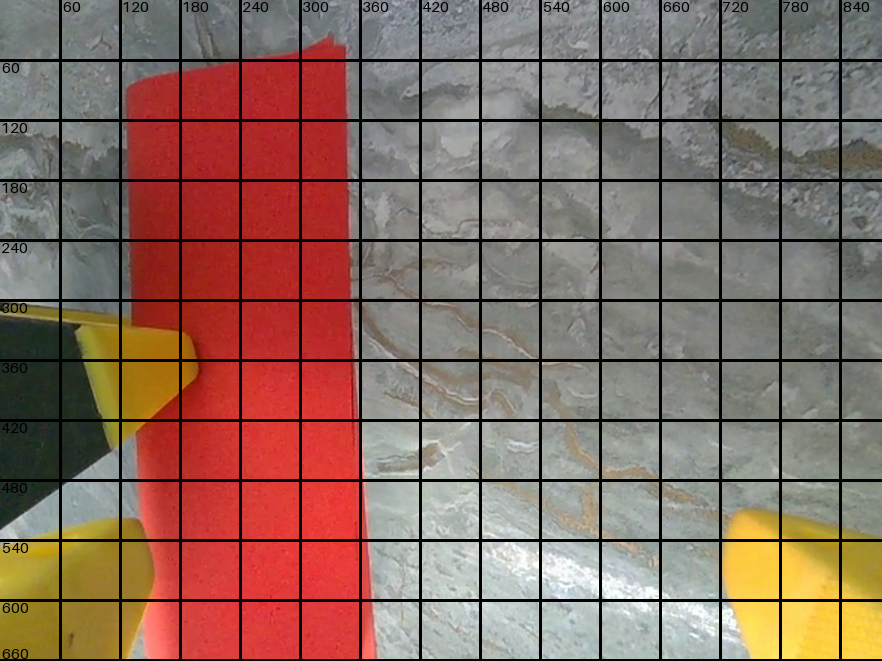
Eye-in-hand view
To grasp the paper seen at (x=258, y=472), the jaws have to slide left.
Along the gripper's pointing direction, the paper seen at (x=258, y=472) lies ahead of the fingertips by 8.3 cm.
